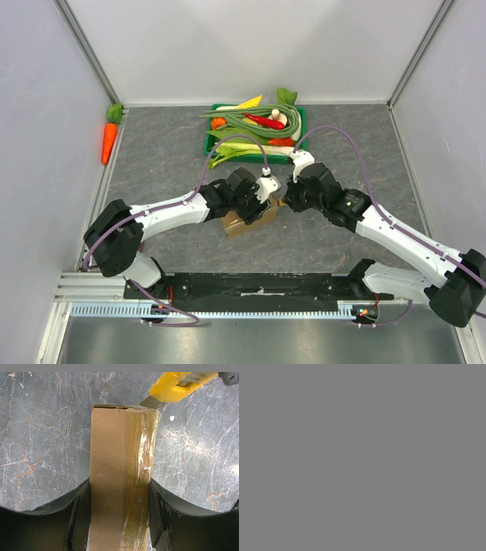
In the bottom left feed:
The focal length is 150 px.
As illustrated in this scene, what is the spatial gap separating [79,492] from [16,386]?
7.69 inches

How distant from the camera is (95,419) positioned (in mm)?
114

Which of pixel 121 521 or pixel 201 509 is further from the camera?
pixel 121 521

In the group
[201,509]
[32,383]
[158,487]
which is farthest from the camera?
[32,383]

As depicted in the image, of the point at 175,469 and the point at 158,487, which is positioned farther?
the point at 175,469

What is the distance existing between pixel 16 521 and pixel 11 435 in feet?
0.708

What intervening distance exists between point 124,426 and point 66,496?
65mm

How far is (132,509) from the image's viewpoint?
12.4 cm

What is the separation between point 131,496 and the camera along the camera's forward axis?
0.123 meters

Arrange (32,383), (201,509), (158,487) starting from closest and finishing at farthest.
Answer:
(201,509), (158,487), (32,383)

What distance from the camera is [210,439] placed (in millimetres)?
206

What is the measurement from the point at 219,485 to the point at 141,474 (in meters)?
0.163

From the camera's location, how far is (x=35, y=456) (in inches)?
8.33

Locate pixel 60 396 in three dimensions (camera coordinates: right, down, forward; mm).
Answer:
(-84, -89, 199)

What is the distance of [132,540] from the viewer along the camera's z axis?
127 mm

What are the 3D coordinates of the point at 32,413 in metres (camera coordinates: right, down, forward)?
(-0.124, -0.068, 0.203)

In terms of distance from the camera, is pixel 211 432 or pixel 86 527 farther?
pixel 211 432

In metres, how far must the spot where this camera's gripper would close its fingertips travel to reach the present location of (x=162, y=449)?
0.093

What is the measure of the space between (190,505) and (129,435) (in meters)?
0.065

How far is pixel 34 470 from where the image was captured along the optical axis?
0.215 metres

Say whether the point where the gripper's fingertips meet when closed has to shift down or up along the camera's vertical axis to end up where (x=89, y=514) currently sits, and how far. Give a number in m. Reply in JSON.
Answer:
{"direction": "down", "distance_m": 0.024}

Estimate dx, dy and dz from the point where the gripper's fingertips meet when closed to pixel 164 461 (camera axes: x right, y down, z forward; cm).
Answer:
(6.3, -1.9, 6.2)

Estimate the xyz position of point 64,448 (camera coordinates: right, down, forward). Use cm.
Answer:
(-8.2, -1.8, 21.0)

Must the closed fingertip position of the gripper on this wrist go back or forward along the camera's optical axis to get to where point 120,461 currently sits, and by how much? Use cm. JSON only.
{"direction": "back", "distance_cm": 3.1}

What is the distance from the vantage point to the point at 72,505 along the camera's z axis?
82mm

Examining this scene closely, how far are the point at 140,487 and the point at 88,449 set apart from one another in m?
0.115

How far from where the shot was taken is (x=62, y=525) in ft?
0.219
